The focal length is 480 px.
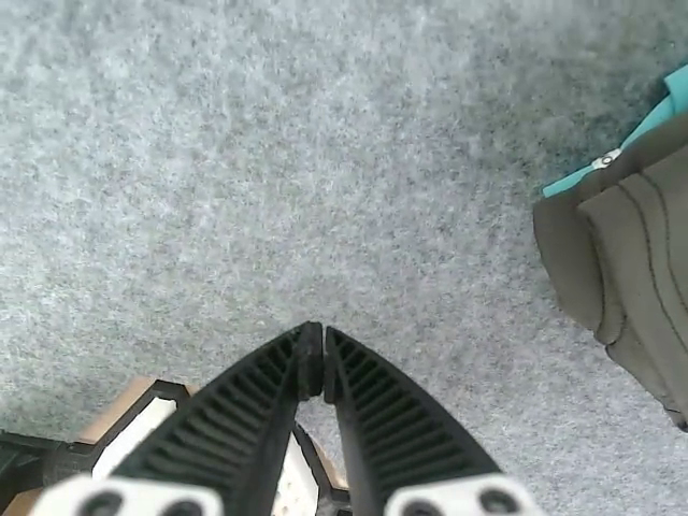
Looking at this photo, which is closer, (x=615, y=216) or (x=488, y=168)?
(x=615, y=216)

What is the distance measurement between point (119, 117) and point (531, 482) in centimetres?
25.5

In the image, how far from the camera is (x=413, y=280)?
203mm

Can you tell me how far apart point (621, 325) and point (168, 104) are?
0.589 feet

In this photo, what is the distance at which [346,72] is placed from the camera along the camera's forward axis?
168 millimetres

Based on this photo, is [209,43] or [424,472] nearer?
[424,472]

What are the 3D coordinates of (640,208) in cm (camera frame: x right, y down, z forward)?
(8.1, -1.4, 13.9)

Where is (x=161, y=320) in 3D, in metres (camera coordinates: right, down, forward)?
(-0.085, 0.027, 0.214)

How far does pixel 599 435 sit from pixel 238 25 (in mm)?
241

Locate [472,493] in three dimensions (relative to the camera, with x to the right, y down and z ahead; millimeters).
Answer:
(18, 36, 75)

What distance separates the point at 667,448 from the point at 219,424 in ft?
0.80

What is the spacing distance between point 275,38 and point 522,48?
8.4cm

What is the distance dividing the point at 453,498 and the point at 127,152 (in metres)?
0.17

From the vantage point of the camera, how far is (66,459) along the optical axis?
24.6 centimetres

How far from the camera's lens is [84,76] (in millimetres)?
171

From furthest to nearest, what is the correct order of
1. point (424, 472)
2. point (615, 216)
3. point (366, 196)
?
point (366, 196) → point (615, 216) → point (424, 472)

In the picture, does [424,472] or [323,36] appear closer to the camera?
[424,472]

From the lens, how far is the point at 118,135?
0.18 meters

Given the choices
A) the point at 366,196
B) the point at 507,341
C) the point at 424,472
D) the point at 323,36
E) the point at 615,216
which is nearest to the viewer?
the point at 424,472

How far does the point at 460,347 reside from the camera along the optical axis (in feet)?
0.71

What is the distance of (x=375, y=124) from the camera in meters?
0.18

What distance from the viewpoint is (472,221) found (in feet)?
0.63

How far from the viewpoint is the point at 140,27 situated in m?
0.16
